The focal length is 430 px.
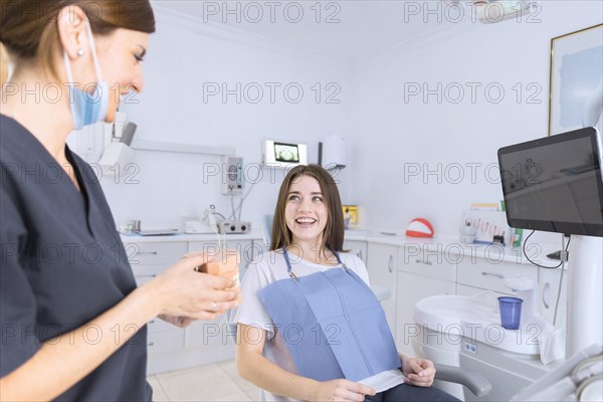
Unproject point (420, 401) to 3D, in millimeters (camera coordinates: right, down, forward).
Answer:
(368, 620, 1337)

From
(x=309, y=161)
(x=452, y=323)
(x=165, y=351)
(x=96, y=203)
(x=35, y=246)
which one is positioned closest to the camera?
(x=35, y=246)

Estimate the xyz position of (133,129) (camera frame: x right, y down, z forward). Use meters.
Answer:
(-1.21, -0.52, 3.12)

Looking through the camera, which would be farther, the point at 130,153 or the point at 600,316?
the point at 130,153

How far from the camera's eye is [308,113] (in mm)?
4203

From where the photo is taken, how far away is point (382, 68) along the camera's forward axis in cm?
415

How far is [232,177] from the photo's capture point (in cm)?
363

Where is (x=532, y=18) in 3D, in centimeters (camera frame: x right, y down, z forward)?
(162, -128, 304)

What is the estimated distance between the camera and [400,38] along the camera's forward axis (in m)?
3.81

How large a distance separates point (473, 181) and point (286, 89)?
73.5 inches

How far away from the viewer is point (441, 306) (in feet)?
5.32

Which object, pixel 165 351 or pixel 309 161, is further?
pixel 309 161

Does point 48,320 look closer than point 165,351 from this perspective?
Yes

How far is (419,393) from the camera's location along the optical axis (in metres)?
1.36

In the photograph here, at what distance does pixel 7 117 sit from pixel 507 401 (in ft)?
4.55

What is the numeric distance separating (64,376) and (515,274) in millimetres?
2451

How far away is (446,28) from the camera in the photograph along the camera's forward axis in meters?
3.54

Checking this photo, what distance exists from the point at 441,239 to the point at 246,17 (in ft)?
7.82

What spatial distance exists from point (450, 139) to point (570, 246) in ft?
8.68

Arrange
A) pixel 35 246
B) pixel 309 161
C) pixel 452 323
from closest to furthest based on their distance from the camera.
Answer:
pixel 35 246 → pixel 452 323 → pixel 309 161

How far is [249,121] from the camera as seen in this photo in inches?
151

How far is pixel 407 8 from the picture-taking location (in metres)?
3.27

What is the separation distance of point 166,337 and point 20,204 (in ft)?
8.37
